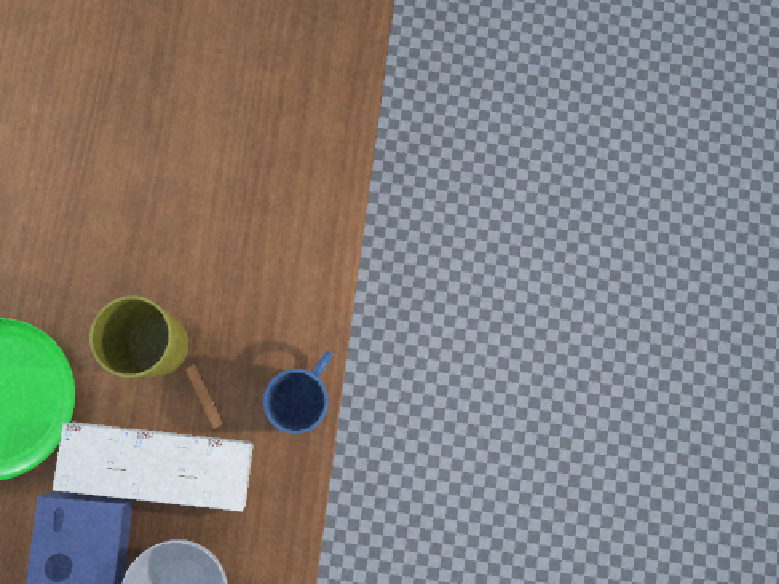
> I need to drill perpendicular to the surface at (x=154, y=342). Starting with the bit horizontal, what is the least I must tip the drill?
about 90 degrees
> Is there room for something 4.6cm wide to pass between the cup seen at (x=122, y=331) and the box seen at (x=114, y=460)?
yes
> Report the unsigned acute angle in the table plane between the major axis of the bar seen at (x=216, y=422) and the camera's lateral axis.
about 63 degrees
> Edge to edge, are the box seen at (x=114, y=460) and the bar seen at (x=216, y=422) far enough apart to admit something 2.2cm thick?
no
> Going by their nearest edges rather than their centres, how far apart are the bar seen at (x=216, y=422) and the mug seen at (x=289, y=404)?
about 6.2cm
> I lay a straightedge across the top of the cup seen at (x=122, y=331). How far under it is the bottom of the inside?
about 13.1cm
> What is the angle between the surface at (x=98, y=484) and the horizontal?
about 0 degrees
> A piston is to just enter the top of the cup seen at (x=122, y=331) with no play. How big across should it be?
about 8.3cm
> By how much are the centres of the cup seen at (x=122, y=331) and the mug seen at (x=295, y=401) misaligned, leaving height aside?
about 19.2cm
